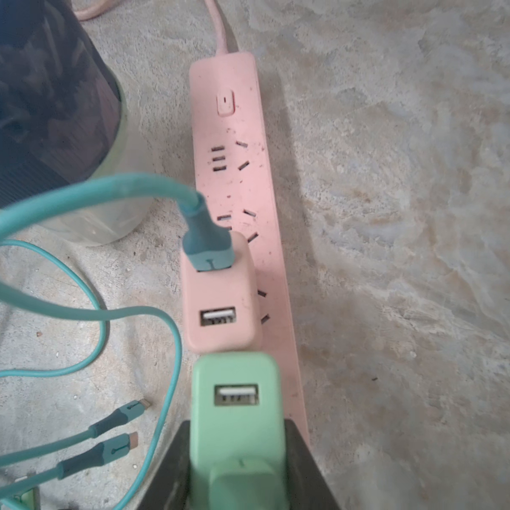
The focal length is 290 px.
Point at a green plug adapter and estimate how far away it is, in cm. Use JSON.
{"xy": [237, 413], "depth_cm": 7.6}
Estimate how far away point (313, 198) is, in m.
0.190
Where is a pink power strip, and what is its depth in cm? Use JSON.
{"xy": [234, 179], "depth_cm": 16.7}
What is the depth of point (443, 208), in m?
0.179
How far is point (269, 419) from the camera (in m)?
0.075
